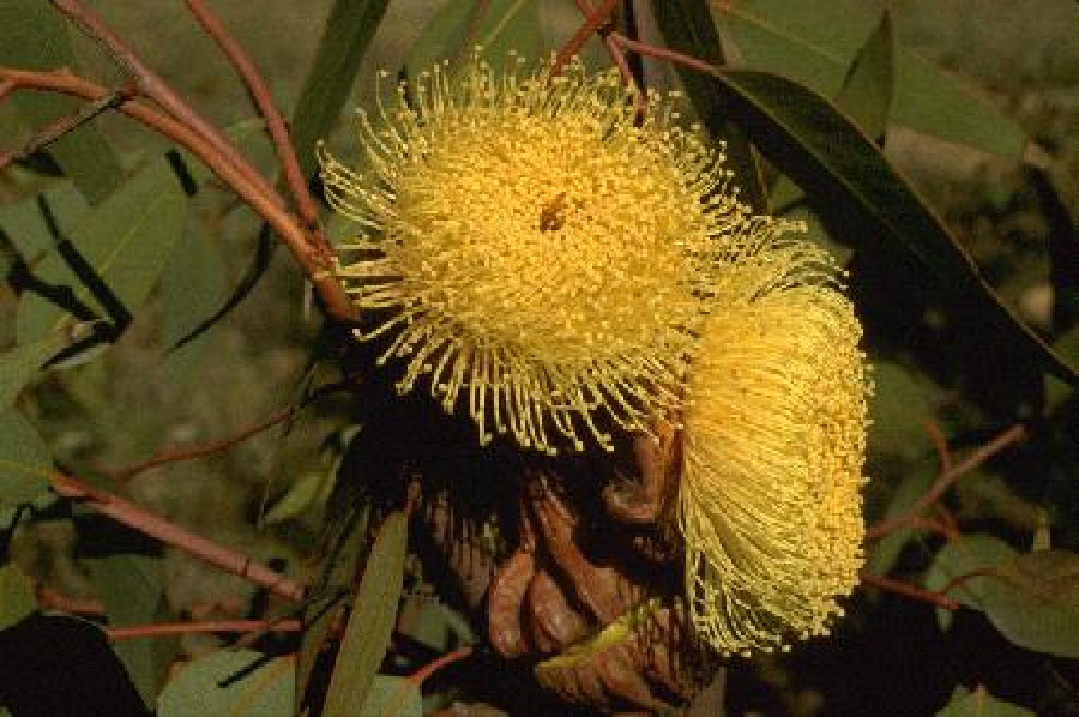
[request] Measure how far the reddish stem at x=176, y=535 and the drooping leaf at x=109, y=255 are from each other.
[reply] They're about 6.5 centimetres apart.
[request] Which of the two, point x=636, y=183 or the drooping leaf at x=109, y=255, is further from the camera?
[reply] The drooping leaf at x=109, y=255 is deeper.
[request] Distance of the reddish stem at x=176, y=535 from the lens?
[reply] Estimated at 42.5 centimetres.
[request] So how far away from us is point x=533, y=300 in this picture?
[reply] About 37.5 centimetres.
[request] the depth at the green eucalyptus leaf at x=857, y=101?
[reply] 42.6 centimetres or so.
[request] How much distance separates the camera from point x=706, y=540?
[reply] The camera is 38.9 centimetres from point x=706, y=540.
